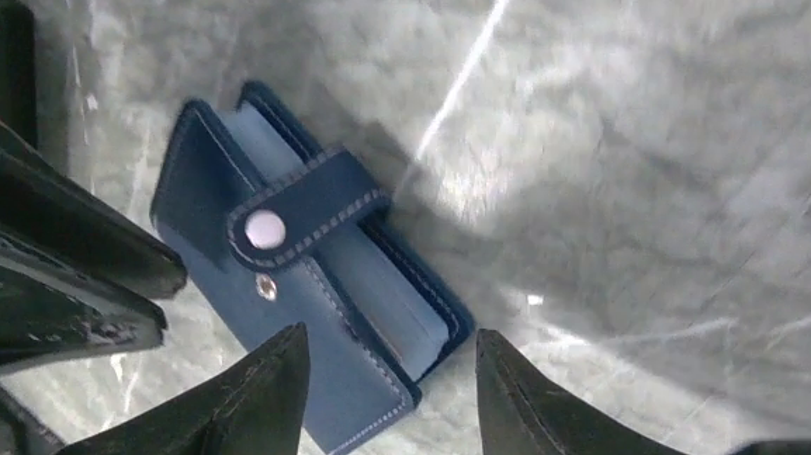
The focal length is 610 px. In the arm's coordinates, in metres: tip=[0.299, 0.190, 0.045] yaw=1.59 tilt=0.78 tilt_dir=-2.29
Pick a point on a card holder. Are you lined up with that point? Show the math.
Card holder: at (271, 204)
Spot straight below the gripper: (459, 296)
Error right in the image ≈ -0.035 m
Error up in the image ≈ 0.030 m
Image right, in the arm's axes = (cos(yaw), sin(yaw)) = (cos(1.59), sin(1.59)) = (-0.019, 1.000)
Image up, in the arm's axes = (-sin(yaw), cos(yaw)) = (-1.000, -0.019)
Move = error right × image right + error up × image up = -0.035 × (-0.019, 1.000) + 0.030 × (-1.000, -0.019) = (-0.029, -0.036) m
Target = tip + move = (0.299, 0.190) + (-0.029, -0.036) = (0.270, 0.154) m
Distance to move = √((-0.029)² + (-0.036)²) = 0.046 m
Lined up (within 0.02 m)? 0.046 ≥ 0.02, so no
